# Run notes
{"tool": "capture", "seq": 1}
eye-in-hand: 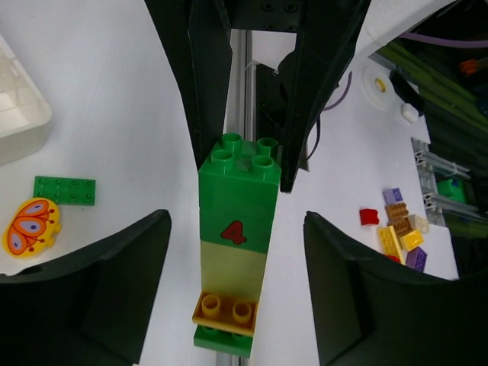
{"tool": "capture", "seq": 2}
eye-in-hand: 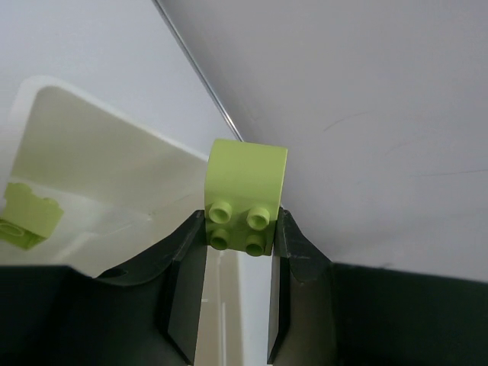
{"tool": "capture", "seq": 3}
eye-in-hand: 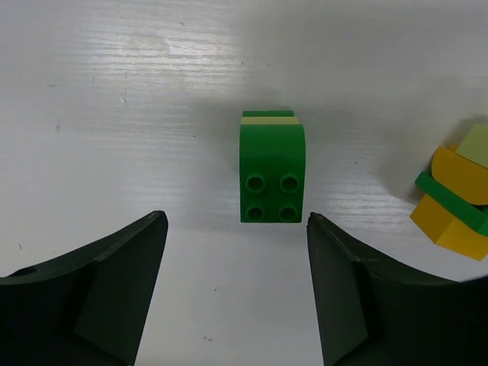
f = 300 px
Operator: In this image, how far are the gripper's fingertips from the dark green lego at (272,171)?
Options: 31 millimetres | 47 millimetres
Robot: 31 millimetres
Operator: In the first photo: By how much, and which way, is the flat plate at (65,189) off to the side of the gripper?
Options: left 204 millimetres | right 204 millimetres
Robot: left 204 millimetres
